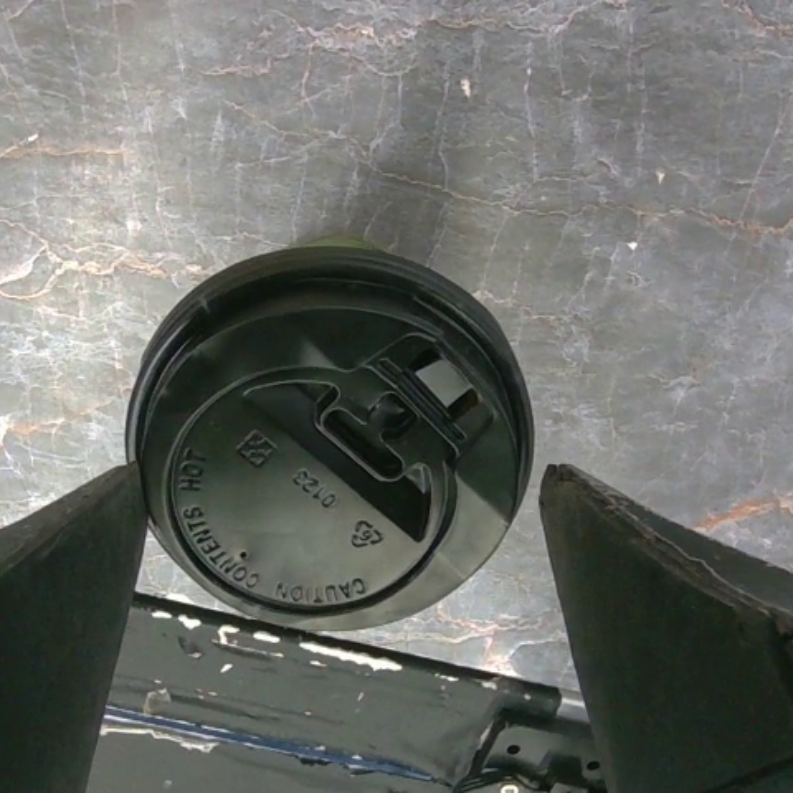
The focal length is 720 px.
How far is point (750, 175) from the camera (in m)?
0.24
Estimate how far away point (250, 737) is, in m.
0.33
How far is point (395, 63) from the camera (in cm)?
22.6
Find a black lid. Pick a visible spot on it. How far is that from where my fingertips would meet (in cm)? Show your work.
Where the fingertips would meet: pixel (342, 479), depth ~ 15.0 cm
Black lid: pixel (331, 430), depth ~ 14.5 cm
Ahead = object depth - fingertip depth = 14.5 - 15.0 = -0.5 cm
Right of the fingertips ~ -0.2 cm
Down from the fingertips ~ -1.0 cm
Total distance = sqrt(ahead**2 + right**2 + down**2) = sqrt((-0.5)**2 + (-0.2)**2 + (-1.0)**2) = 1.1 cm
